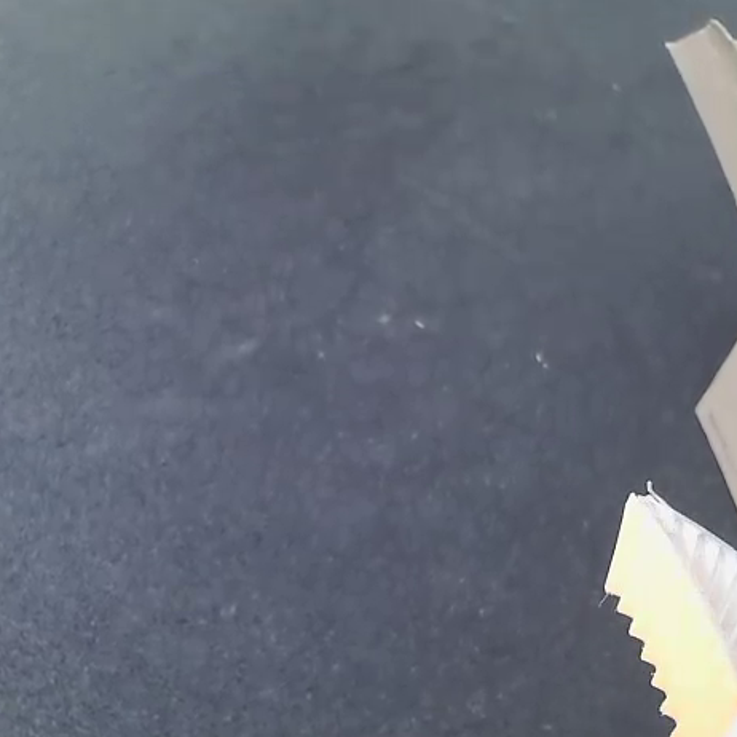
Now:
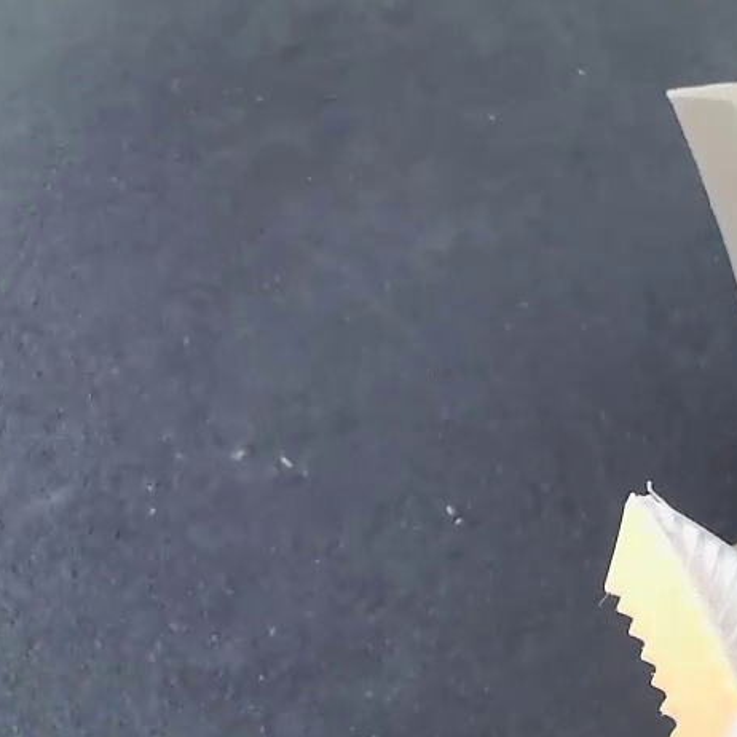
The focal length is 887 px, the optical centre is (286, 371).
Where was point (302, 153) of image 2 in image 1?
[417, 133]
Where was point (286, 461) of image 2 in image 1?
[420, 324]
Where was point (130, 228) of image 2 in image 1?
[293, 176]
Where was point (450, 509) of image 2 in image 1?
[538, 357]
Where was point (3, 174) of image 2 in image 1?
[190, 139]
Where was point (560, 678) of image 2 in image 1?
[631, 478]
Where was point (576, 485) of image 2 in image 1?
[629, 347]
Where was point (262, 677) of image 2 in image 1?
[408, 469]
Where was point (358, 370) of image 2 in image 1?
[467, 268]
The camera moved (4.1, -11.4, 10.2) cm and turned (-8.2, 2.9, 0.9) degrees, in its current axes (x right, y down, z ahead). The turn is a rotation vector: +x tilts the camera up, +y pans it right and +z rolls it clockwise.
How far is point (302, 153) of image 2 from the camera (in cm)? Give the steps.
Same point in image 1: (417, 133)
Lens distortion: too large to triangulate
Estimated depth ≈ 36.1 cm
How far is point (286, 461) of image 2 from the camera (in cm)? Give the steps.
Same point in image 1: (420, 324)
Lens distortion: small
Without the rotation = (420, 324) rotated by (8.2, -2.9, -0.9) degrees = (375, 194)
Shift in y = 194 - 461 = -267 px
Pixels from centre = 194 - 371 = -177 px
Depth = (focal length · move down - pixels from centre · move ahead) / shift = (887 · (-11.4) - (-177) · 10.2) / (-267) = (-10111.8 - (-1805.4)) / (-267) = -8306.4 / (-267) = 31.1 cm
